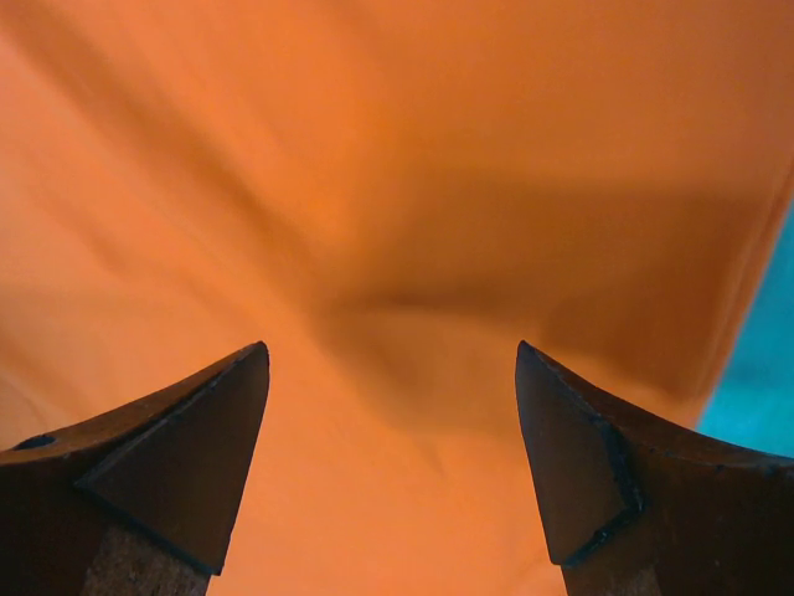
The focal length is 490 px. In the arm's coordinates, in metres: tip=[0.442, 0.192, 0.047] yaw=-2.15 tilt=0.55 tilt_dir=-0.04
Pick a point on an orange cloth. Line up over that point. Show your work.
Orange cloth: at (390, 189)
Going straight down, the gripper lands at: (412, 322)
Error right in the picture: about -0.007 m
Error up in the picture: about 0.046 m
Picture right, in the arm's axes = (cos(yaw), sin(yaw)) = (cos(-2.15), sin(-2.15)) = (-0.547, -0.837)
Picture up, in the arm's axes = (-sin(yaw), cos(yaw)) = (0.837, -0.547)
Move = error right * picture right + error up * picture up = -0.007 * (-0.547, -0.837) + 0.046 * (0.837, -0.547) = (0.042, -0.019) m
Target = tip + move = (0.442, 0.192) + (0.042, -0.019) = (0.484, 0.173) m
Distance to move = sqrt(0.042^2 + (-0.019)^2) = 0.046 m
Already lined up (within 0.02 m)? 0.046 >= 0.02, so no
